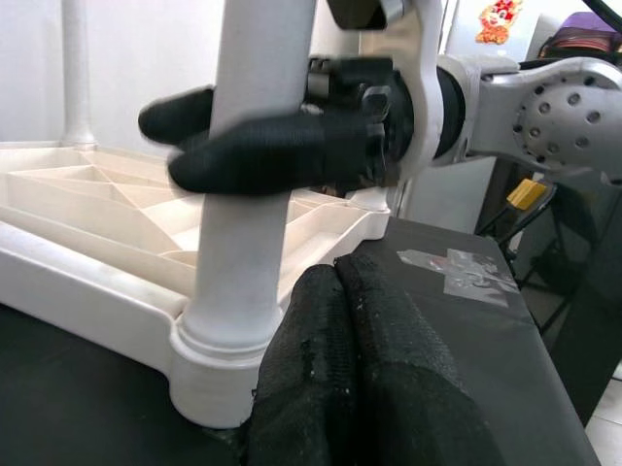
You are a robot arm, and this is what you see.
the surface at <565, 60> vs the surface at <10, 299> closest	surface at <565, 60>
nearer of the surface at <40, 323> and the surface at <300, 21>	surface at <300, 21>
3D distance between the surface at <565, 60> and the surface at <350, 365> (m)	0.213
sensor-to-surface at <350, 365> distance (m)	0.062
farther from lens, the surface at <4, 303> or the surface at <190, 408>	surface at <4, 303>
